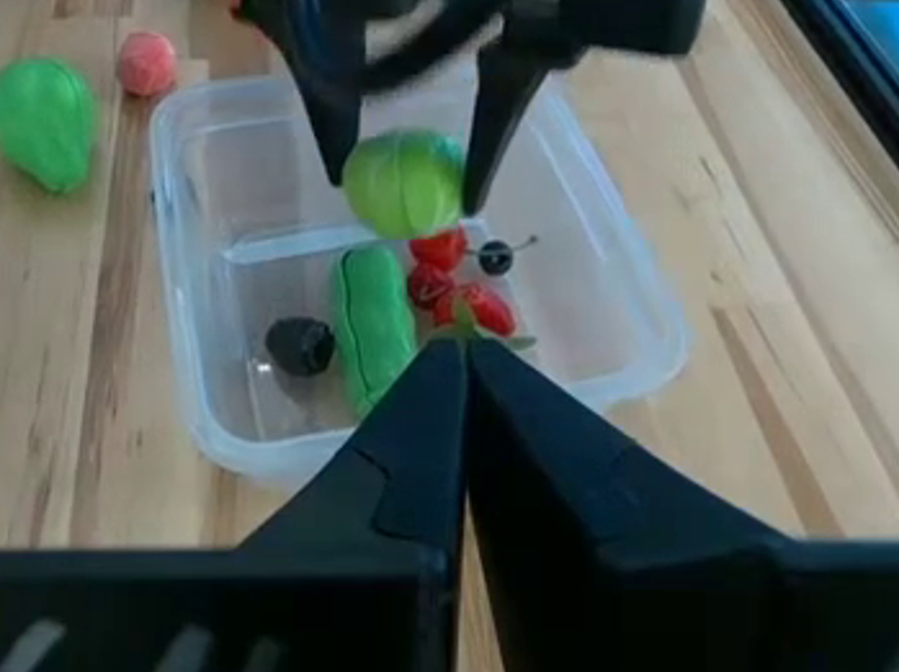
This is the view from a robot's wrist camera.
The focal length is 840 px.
> Suppose the robot is aiming for the pink ball at pixel (145, 52) but is positioned above the dark berry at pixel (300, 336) by mistake. To fix this, should it move left or right?
left
> If the photo were flipped horizontally, which side would the dark berry be on, right or left?
right
> Suppose the pink ball at pixel (145, 52) leans over sideways onto the green ball at pixel (403, 173). Which side of the pink ball at pixel (145, 52) should be propped, right or left, camera's view?
right
> If the image is revealed gradually from the bottom up, which of the dark berry or the pink ball at pixel (145, 52) appears first?
the dark berry
> Suppose the picture is drawn on a screen starting at its bottom row. Which shows up first, the pink ball at pixel (145, 52) or the green ball at pixel (403, 173)?
the green ball
